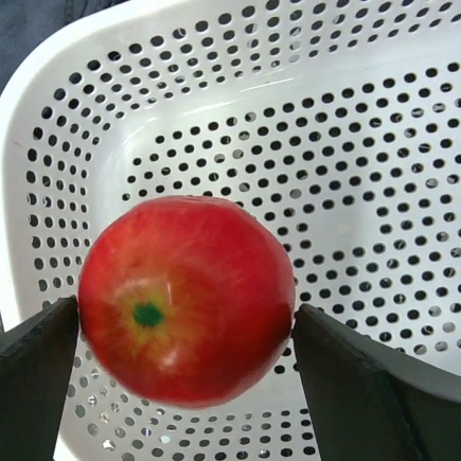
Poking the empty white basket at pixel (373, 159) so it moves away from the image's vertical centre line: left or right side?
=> Left.
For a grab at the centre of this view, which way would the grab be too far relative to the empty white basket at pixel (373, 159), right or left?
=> Left.
